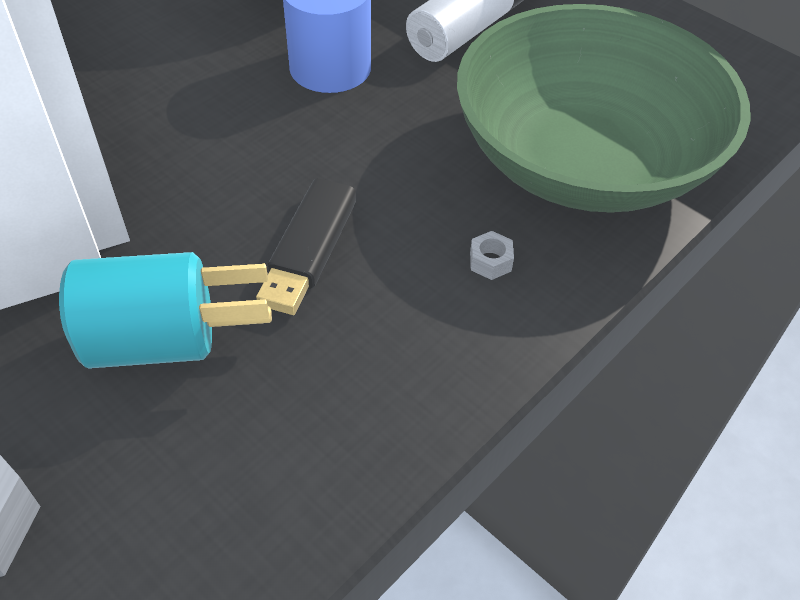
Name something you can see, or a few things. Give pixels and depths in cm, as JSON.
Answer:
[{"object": "USB stick", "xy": [307, 244], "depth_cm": 27.1}, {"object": "plug", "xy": [150, 308], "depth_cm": 22.9}]

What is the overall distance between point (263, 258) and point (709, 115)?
0.157m

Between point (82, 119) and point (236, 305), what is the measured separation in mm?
67

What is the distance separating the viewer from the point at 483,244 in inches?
10.91

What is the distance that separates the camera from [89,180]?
0.844ft

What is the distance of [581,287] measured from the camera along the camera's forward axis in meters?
0.274

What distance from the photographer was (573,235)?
11.30 inches

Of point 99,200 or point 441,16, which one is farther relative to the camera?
point 441,16

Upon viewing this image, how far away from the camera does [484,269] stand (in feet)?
0.894

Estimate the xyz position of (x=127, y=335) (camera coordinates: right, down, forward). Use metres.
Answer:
(-0.072, 0.009, 0.232)

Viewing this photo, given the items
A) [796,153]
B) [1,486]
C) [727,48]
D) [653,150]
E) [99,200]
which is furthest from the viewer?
[727,48]

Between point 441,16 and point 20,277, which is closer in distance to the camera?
point 20,277

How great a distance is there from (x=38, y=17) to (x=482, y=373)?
14.9 cm

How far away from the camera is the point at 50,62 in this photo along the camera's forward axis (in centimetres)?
22.5

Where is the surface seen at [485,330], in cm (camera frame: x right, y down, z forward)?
(2.6, 0.9, 26.3)

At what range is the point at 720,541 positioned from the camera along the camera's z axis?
1204mm

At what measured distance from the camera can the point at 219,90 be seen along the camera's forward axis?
32.8 cm

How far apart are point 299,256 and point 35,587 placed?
115 mm
